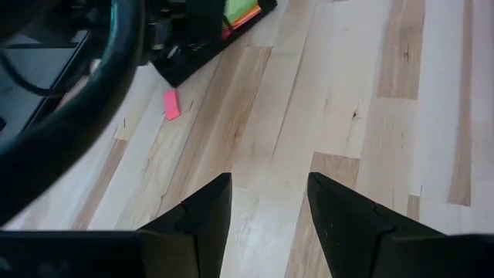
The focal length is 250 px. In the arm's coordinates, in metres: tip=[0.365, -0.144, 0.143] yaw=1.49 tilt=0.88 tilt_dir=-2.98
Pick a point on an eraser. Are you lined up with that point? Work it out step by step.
Eraser: pixel (170, 104)
Spot straight below the gripper: (305, 234)
Error right in the image ≈ -0.174 m
Error up in the image ≈ 0.187 m
Image right, in the arm's axes = (cos(yaw), sin(yaw)) = (cos(1.49), sin(1.49)) = (0.081, 0.997)
Image up, in the arm's axes = (-sin(yaw), cos(yaw)) = (-0.997, 0.081)
Move = error right × image right + error up × image up = -0.174 × (0.081, 0.997) + 0.187 × (-0.997, 0.081) = (-0.201, -0.158) m
Target = tip + move = (0.365, -0.144) + (-0.201, -0.158) = (0.164, -0.302) m
Distance to move = √((-0.201)² + (-0.158)²) = 0.256 m
Lined up (within 0.02 m)? 0.256 ≥ 0.02, so no
